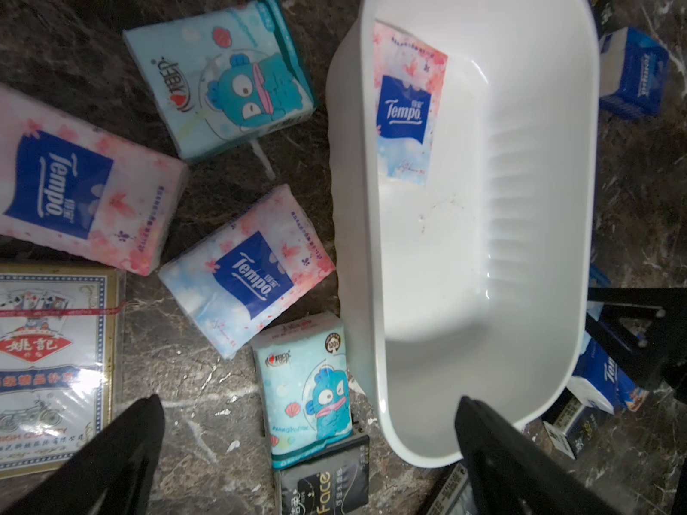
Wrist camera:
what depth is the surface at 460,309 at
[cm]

24.6

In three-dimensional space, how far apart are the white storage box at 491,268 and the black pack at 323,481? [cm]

19.2

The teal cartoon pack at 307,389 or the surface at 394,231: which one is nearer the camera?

teal cartoon pack at 307,389

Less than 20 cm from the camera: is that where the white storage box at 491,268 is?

Nope.

